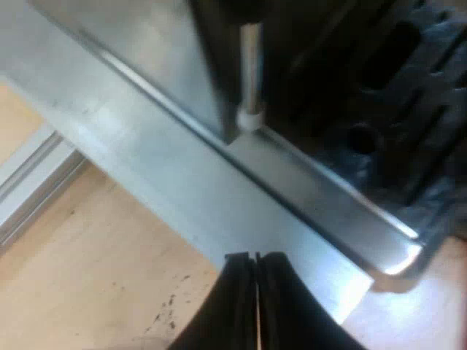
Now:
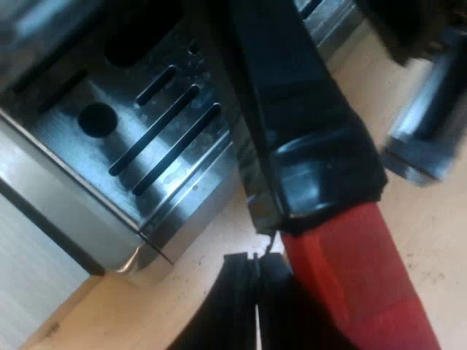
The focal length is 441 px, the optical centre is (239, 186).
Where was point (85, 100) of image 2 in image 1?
[350, 124]
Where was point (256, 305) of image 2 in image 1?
on the gripper
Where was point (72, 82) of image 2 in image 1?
[335, 109]
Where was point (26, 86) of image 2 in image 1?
[299, 116]
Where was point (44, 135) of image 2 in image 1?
[319, 157]
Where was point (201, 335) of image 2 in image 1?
on the gripper
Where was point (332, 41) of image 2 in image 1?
out of view
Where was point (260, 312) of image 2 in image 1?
on the gripper
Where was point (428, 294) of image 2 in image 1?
out of view
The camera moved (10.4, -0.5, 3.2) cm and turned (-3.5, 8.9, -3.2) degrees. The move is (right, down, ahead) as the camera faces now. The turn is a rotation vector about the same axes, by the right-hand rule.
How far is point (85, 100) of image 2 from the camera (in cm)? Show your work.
Same point in image 1: (350, 124)
Lens distortion: small
With the camera's turn undone = (350, 124) rotated by (3.5, -8.9, 3.2) degrees = (284, 103)
Disparity in x = 284 - 85 = 199 px
Pixels from centre = 284 - 239 = 45 px
Depth = (focal length * move right - pixels from centre * move ahead) / disparity = (441 * 10.4 - 45 * 3.2) / 199 = (4586.4 - 144) / 199 = 4442.4 / 199 = 22.3 cm
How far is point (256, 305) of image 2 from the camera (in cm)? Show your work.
Same point in image 1: it moves with the camera, so can't triangulate
Depth: about 10.6 cm
